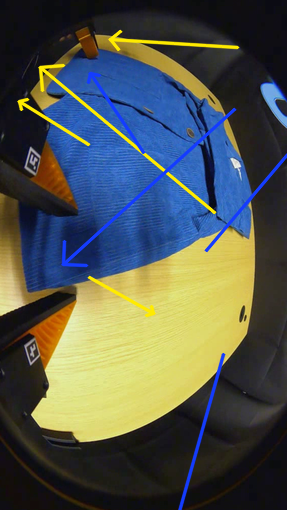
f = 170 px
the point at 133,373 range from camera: 0.179 metres.
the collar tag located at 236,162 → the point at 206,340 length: 0.538 metres.
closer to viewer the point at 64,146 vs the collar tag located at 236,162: The point at 64,146.
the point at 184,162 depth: 0.216 metres.
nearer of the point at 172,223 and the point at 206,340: The point at 172,223.
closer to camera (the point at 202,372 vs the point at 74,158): The point at 74,158.
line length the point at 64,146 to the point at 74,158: 0.018 metres.
